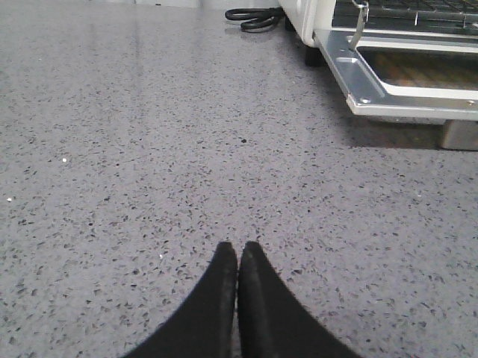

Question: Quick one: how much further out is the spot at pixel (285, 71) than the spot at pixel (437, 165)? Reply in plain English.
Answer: Close to 13.3 centimeters.

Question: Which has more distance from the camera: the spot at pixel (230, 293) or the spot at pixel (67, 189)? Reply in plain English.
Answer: It's the spot at pixel (67, 189).

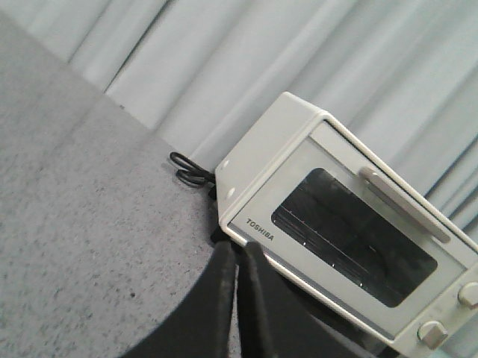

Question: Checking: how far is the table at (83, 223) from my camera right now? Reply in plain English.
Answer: About 30.9 centimeters.

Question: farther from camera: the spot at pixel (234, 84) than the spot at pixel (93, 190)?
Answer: yes

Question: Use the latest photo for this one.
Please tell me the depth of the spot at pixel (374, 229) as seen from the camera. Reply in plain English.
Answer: Around 45.8 centimeters.

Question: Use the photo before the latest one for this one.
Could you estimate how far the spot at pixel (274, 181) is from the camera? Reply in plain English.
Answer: 22.7 centimeters.

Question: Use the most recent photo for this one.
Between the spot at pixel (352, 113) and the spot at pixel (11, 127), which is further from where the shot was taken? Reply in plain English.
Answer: That's the spot at pixel (352, 113).

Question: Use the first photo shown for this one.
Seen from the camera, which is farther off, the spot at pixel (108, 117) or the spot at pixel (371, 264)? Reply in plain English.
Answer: Probably the spot at pixel (108, 117).

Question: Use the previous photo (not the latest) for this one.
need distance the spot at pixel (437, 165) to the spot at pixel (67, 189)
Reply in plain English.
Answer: 23.5 centimeters

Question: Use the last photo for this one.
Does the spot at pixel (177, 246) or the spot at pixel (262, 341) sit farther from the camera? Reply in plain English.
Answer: It's the spot at pixel (177, 246).

